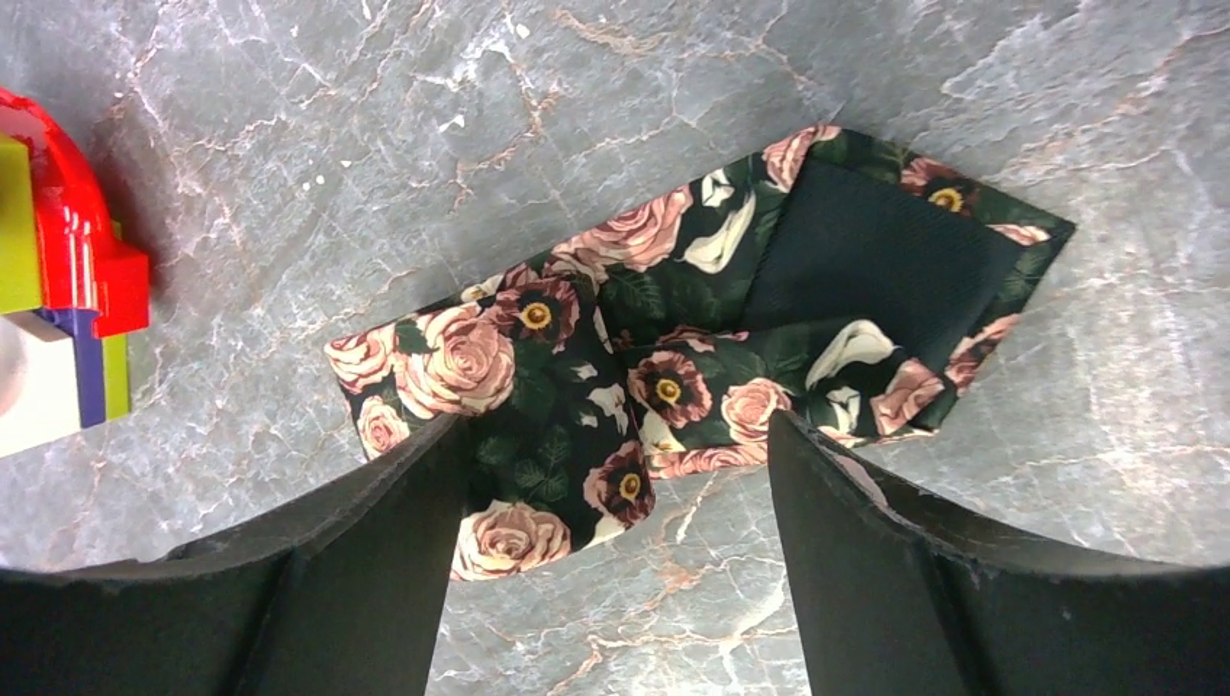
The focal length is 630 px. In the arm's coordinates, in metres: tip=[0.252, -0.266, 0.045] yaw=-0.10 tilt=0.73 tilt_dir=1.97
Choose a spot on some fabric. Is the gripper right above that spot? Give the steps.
Fabric: pixel (808, 286)
Going straight down, the gripper lands at: (619, 425)
Offset right in the picture ≈ 0.039 m
Offset up in the picture ≈ 0.032 m
Picture right, in the arm's axes = (cos(yaw), sin(yaw)) = (cos(-0.10), sin(-0.10)) = (0.995, -0.100)
Picture up, in the arm's axes = (-sin(yaw), cos(yaw)) = (0.100, 0.995)
Move = offset right × picture right + offset up × picture up = 0.039 × (0.995, -0.100) + 0.032 × (0.100, 0.995) = (0.042, 0.028) m
Target = tip + move = (0.252, -0.266) + (0.042, 0.028) = (0.294, -0.238) m
Distance to move = √(0.042² + 0.028²) = 0.050 m
Lined up (within 0.02 m)? 0.050 ≥ 0.02, so no
